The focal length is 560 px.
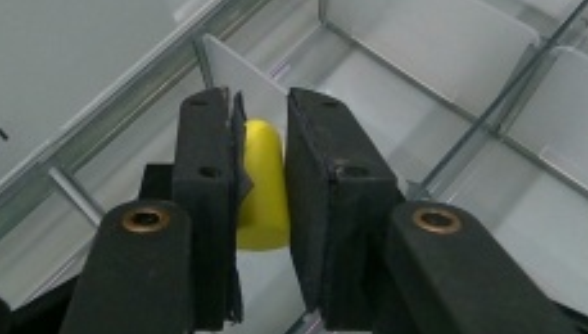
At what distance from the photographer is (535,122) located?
153 millimetres

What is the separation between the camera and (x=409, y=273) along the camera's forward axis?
0.232 feet

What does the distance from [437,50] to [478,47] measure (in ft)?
0.044

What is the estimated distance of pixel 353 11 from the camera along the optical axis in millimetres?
170

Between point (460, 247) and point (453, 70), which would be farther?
point (453, 70)

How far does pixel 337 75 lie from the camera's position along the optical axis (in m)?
0.177

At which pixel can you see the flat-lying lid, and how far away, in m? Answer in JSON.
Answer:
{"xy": [62, 32], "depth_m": 0.186}

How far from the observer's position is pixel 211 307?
0.281 feet

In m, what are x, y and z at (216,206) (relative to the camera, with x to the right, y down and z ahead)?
(-0.011, 0.006, 0.080)

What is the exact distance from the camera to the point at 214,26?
13.9 centimetres

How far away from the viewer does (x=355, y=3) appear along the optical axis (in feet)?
0.544

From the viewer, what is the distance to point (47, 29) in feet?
0.612

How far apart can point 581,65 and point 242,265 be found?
9.3 centimetres

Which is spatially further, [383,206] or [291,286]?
[291,286]

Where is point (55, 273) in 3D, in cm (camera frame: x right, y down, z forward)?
(-6.7, 3.0, 15.1)

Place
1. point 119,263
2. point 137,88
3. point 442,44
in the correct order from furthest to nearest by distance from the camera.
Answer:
point 442,44 > point 137,88 > point 119,263

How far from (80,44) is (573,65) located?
14.6 cm

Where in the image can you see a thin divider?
(242, 80)

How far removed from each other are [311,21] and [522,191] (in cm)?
8.2

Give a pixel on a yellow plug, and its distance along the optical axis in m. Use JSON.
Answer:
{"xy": [260, 201], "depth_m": 0.100}
